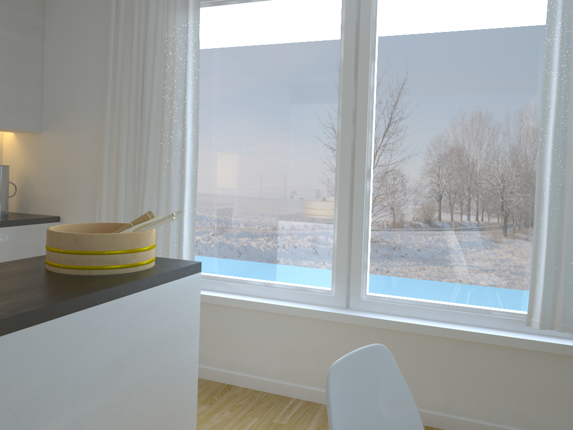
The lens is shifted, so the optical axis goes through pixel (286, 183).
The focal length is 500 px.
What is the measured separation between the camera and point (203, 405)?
9.10 feet

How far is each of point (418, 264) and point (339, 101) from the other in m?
1.03

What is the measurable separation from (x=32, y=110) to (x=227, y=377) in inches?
90.8

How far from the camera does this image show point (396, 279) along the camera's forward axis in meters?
2.78

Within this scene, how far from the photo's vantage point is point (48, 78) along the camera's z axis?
11.8 feet

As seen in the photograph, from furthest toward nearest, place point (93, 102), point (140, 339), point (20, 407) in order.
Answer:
point (93, 102) > point (140, 339) > point (20, 407)

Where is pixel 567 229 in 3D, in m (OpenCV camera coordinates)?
(1.30, 0.21, 2.29)

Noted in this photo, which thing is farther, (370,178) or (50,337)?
(370,178)

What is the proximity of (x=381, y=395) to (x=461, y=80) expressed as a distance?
194 cm

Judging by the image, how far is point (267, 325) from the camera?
2.97m

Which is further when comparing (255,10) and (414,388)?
(255,10)

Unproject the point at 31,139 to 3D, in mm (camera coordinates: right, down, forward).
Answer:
(-1892, -326, 3669)

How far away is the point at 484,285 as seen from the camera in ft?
8.57

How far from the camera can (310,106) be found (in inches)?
117

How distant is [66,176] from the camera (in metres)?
3.54

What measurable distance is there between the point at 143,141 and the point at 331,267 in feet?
4.68

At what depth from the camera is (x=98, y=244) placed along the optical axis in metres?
1.64

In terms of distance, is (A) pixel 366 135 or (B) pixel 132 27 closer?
(A) pixel 366 135

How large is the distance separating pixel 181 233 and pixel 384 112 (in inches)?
56.3

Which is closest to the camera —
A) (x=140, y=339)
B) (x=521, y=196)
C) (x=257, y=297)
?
(x=140, y=339)

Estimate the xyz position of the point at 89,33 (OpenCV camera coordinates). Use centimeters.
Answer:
(-138, -105, 346)

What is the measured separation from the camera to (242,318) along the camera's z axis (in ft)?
9.94

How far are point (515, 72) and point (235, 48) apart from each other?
164 centimetres
